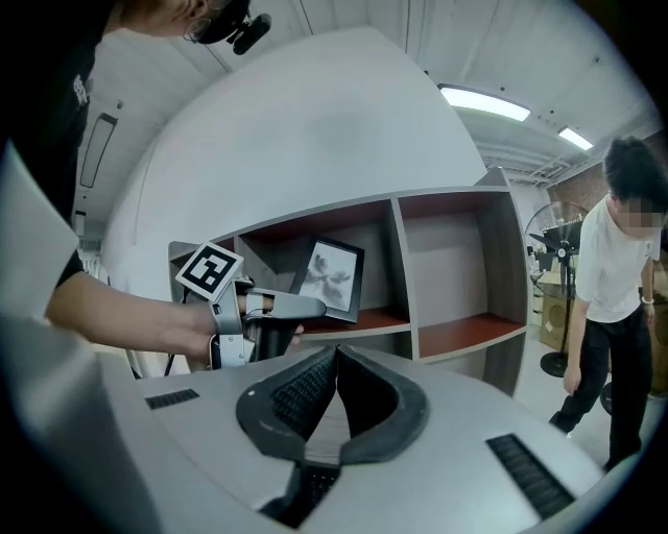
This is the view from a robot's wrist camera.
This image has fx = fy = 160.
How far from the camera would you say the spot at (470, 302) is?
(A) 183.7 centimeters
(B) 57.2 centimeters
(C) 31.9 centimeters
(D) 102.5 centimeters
C

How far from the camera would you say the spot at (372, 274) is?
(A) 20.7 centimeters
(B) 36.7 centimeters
B

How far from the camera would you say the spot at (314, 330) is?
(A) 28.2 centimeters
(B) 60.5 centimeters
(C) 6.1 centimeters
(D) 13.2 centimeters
A

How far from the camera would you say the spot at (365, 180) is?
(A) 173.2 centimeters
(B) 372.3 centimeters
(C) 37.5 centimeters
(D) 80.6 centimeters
C

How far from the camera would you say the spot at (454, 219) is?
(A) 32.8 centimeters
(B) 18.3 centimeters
A

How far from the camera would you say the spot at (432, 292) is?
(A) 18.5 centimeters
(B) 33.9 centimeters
B

